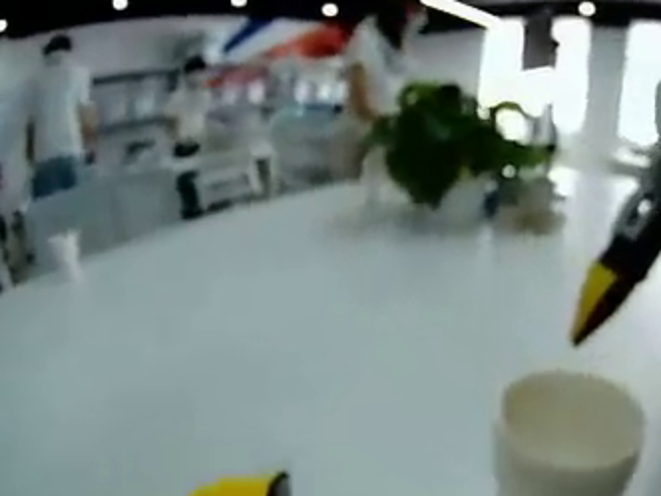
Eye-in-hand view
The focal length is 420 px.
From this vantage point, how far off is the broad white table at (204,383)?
41.4 cm
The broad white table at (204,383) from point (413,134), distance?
59.4 cm
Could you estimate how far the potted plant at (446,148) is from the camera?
76.6 cm
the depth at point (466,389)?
35.5 cm
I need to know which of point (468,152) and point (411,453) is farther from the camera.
point (468,152)
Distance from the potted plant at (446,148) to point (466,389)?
52.8 cm
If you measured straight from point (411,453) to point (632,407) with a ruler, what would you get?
18.0 cm
